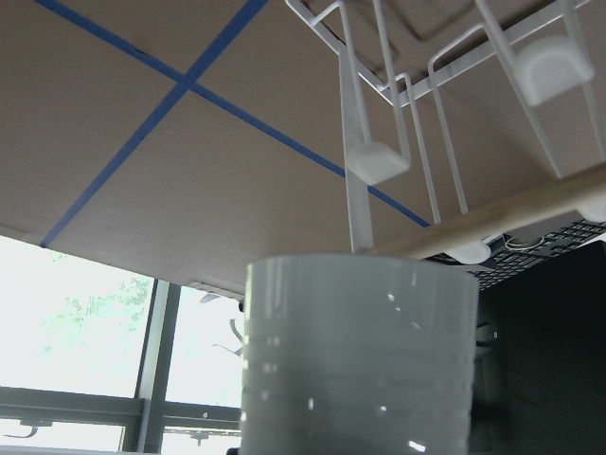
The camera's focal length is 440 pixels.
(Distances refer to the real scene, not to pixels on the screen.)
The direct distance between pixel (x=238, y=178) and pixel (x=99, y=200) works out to seventeen centimetres.
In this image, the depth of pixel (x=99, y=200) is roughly forty-nine centimetres.
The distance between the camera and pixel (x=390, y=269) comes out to ten centimetres.
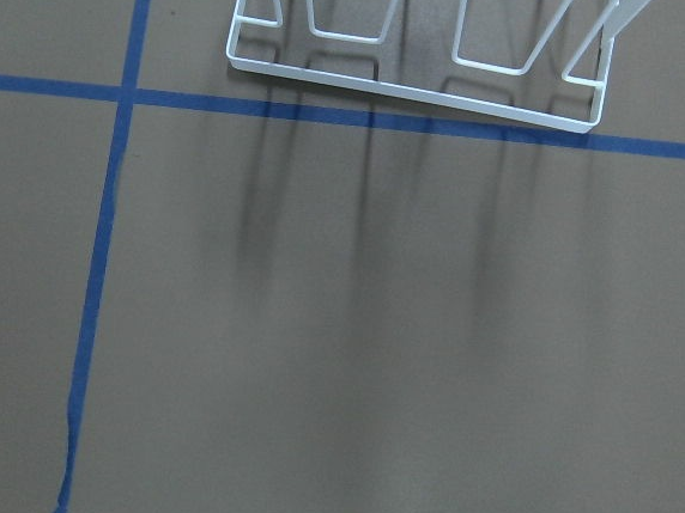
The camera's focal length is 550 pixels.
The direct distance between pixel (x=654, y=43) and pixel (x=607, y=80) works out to four centimetres.
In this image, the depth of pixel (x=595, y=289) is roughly thirty-three centimetres.
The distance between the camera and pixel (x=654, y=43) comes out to thirty-four centimetres.
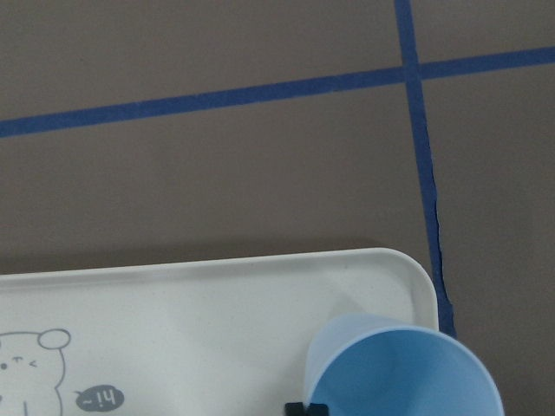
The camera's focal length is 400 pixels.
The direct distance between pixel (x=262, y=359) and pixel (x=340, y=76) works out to eighteen centimetres.
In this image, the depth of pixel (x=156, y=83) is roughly twenty-four centimetres.
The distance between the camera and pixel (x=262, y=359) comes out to twenty-four centimetres.
